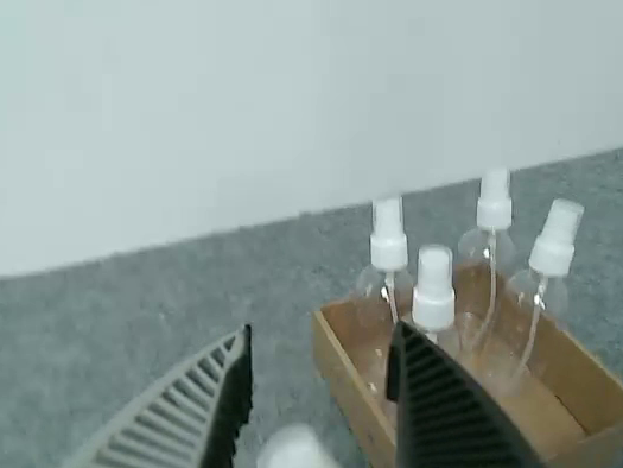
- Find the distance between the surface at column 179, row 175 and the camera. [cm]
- Roughly 46.9 cm.
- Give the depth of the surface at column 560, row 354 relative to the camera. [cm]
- Depth: 34.0 cm.
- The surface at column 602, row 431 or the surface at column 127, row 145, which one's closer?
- the surface at column 602, row 431
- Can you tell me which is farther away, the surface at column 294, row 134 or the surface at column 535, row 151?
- The surface at column 535, row 151.
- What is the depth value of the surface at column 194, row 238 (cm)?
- Roughly 47.2 cm.
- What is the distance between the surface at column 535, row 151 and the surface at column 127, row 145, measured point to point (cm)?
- It's about 42.7 cm.
